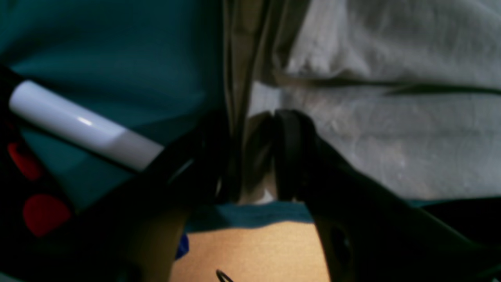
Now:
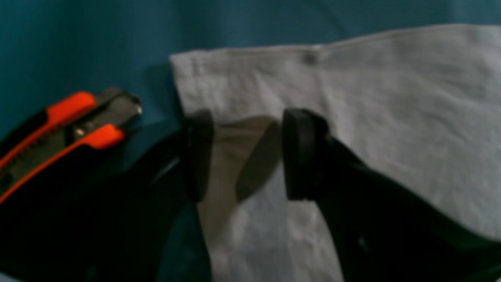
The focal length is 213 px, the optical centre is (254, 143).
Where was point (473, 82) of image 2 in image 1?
out of view
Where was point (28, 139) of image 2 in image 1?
moved
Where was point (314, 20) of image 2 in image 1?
out of view
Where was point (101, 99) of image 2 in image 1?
moved
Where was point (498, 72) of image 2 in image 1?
out of view
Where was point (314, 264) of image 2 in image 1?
out of view
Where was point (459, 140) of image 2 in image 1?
out of view
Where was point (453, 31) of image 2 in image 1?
out of view
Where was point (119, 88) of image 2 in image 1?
moved
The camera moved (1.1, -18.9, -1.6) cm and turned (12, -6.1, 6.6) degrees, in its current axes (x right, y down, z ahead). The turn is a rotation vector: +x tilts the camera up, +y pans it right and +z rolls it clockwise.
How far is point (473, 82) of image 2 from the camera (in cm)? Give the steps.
Same point in image 1: out of view, so can't triangulate
Depth by eye ~ 12.8 cm
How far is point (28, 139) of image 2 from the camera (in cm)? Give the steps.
Same point in image 1: it moved, so can't triangulate
Depth by eye ~ 10.5 cm
